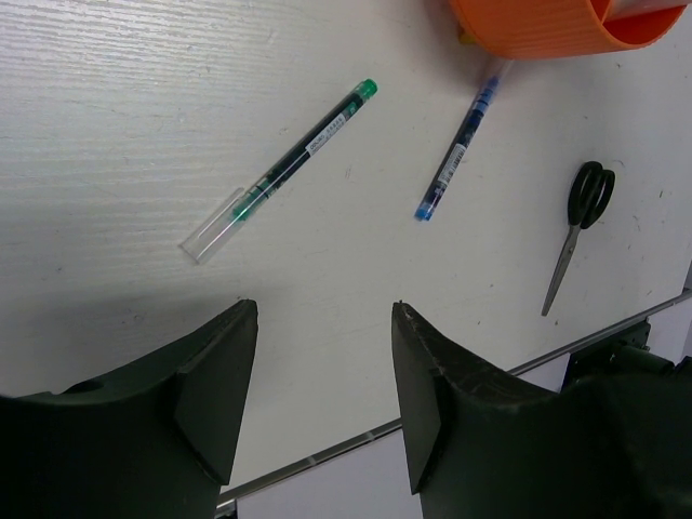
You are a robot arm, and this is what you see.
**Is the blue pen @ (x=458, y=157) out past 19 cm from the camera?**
Yes

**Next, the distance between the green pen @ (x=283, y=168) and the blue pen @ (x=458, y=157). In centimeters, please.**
About 13.4 cm

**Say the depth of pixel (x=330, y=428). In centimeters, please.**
About 31.0 cm

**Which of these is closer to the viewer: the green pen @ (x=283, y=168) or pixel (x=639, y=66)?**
The green pen @ (x=283, y=168)

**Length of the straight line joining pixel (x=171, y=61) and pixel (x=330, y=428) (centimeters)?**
About 25.4 cm

